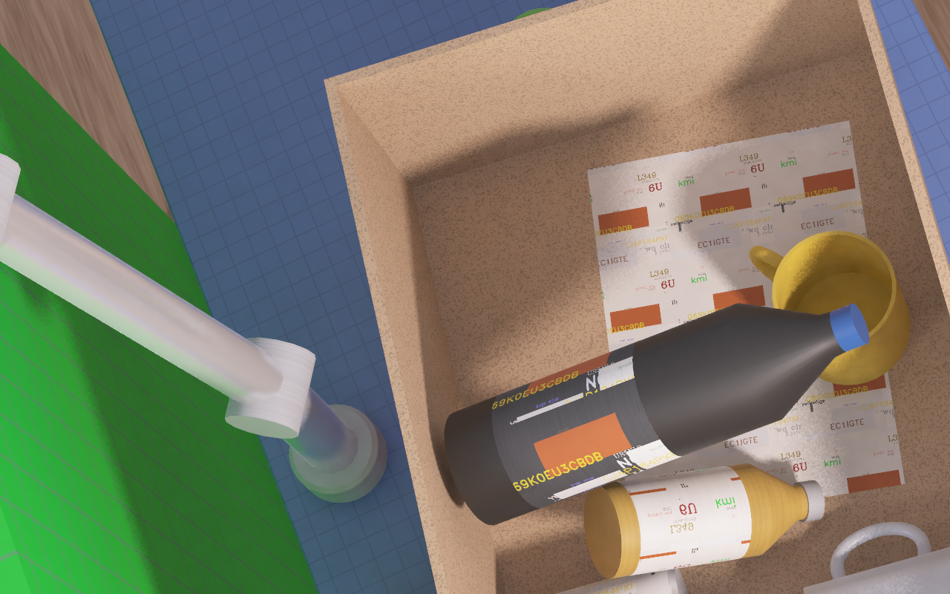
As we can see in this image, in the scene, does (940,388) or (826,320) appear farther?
(940,388)

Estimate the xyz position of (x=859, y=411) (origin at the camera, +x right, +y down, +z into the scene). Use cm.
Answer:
(29.1, 8.7, 239.5)

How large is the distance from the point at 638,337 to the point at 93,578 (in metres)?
0.466

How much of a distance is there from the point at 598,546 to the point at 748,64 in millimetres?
412

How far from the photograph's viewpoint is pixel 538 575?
2416mm

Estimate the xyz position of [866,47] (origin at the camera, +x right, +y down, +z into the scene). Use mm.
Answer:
(307, -195, 2485)

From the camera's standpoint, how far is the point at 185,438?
284.3cm

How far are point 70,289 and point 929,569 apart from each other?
0.653 m

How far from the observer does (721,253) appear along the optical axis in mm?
2462

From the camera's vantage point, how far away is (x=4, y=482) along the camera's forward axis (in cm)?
218.8

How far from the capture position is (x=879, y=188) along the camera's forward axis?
2448 mm

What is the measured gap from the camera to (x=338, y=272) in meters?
2.540

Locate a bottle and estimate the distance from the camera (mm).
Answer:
(692, 518), 2291 mm

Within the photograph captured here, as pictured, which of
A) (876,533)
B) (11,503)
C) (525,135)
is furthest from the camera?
(525,135)

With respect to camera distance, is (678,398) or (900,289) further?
(900,289)

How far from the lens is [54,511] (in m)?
2.281

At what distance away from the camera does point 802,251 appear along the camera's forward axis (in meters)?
2.362

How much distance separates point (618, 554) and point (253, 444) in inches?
36.43
